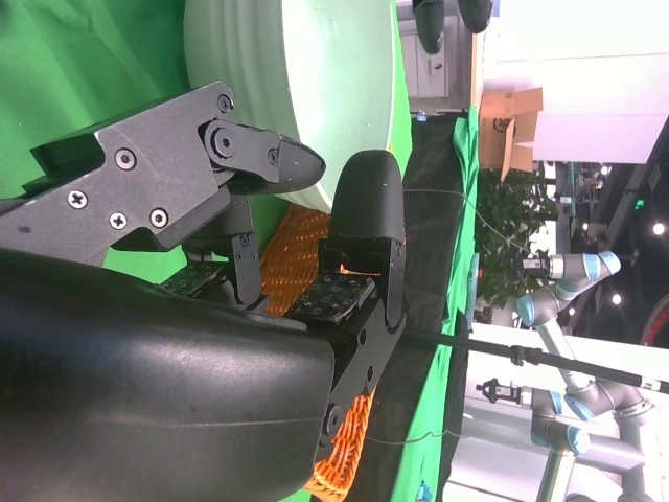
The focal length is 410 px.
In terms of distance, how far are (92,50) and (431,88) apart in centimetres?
213.5

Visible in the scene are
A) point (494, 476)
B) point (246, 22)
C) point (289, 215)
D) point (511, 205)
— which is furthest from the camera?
point (511, 205)

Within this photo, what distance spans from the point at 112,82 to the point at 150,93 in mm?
23

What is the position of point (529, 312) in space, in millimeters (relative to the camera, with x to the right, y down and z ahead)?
(704, 231, 1502)

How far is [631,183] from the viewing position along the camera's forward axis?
4.639 meters

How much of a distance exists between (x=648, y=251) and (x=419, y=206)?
188.88 inches

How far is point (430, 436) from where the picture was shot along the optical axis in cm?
89.2

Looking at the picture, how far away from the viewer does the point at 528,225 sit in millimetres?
3999

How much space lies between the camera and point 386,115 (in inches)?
13.55

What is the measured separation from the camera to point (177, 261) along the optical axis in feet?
0.878

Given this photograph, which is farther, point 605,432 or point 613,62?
point 613,62

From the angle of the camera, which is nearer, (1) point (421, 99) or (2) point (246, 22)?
(2) point (246, 22)

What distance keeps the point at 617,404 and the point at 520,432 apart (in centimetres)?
34.9

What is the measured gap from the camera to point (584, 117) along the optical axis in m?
2.294

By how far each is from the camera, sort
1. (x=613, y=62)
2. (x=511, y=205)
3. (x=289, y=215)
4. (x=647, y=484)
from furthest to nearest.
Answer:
1. (x=511, y=205)
2. (x=613, y=62)
3. (x=647, y=484)
4. (x=289, y=215)

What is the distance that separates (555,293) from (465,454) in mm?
750

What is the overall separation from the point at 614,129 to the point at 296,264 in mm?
2660

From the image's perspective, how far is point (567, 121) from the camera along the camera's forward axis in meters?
2.339

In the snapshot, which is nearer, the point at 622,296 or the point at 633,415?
the point at 633,415

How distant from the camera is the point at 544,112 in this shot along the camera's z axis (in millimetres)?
2324

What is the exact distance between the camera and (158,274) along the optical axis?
0.237 meters

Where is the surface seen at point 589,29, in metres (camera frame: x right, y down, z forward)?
(1.218, -1.078, 1.965)

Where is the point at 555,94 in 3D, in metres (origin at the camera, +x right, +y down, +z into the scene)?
(1.197, -0.863, 2.235)
